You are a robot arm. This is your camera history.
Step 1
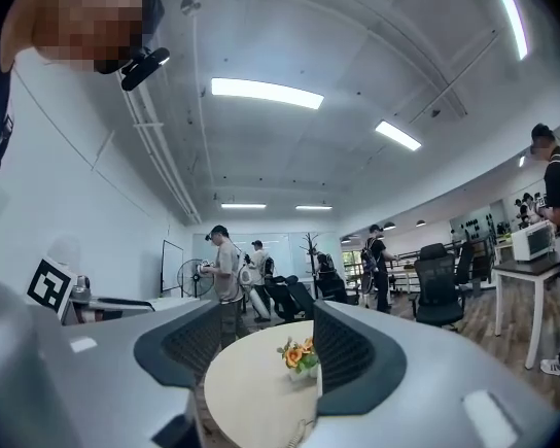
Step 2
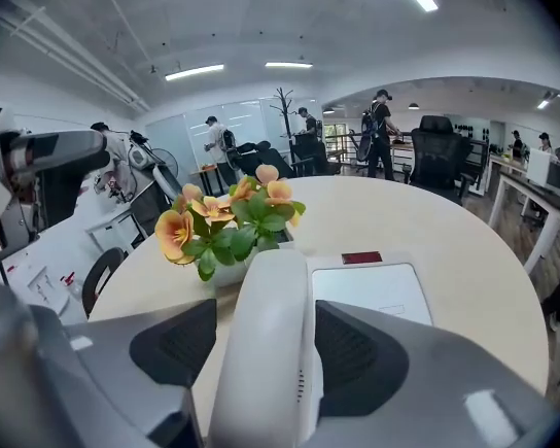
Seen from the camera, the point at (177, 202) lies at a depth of 0.18 meters.
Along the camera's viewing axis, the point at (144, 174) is 1.02 meters out.
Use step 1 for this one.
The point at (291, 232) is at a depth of 5.47 meters.
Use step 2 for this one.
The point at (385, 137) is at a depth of 2.13 meters.
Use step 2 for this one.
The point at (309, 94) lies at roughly 4.14 meters from the camera.
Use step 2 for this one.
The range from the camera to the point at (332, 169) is 2.20 meters.
